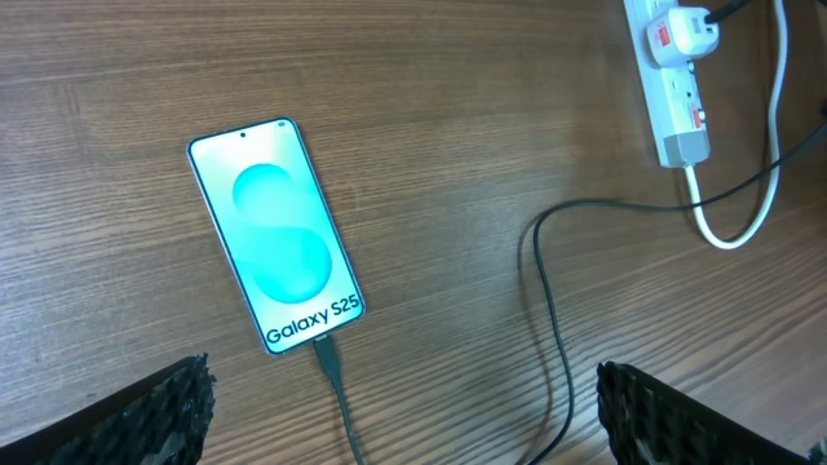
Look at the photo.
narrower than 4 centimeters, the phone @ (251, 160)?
No.

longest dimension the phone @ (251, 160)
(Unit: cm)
14.4 centimeters.

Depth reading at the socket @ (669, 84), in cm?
42.1 centimeters.

